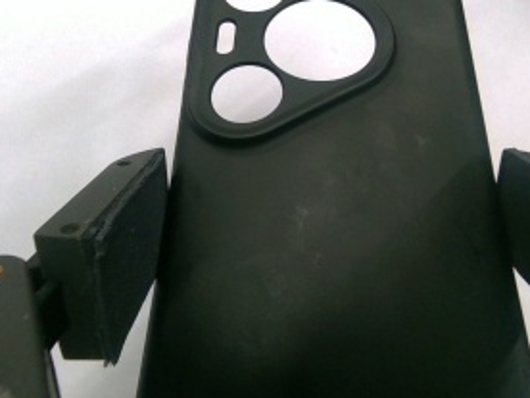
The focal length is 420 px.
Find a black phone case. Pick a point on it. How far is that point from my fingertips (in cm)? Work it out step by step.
Where the fingertips would meet: at (325, 174), depth ≈ 11.2 cm
Black phone case: at (337, 293), depth ≈ 7.6 cm
Ahead = object depth - fingertip depth = 7.6 - 11.2 = -3.6 cm
Right of the fingertips ≈ -0.1 cm
Down from the fingertips ≈ 2.1 cm
Straight-line distance = √(ahead² + right² + down²) = √((-3.6)² + (-0.1)² + 2.1²) = 4.2 cm
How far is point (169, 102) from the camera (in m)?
0.180
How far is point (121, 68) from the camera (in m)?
0.183
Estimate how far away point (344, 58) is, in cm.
21.4
